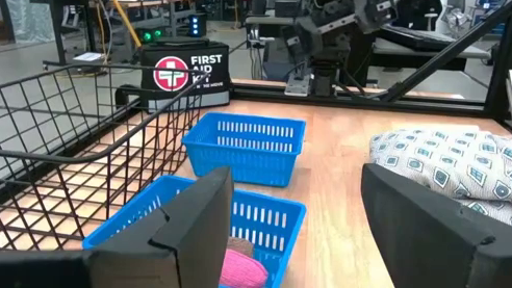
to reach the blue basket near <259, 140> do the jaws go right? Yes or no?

no

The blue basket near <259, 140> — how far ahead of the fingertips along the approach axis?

367 millimeters

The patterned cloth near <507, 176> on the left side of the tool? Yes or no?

no

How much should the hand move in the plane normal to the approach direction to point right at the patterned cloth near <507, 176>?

249 millimeters right and 128 millimeters down

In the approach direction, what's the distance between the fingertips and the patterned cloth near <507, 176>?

221 millimeters

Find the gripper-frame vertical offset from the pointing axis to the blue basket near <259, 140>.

151 millimeters down

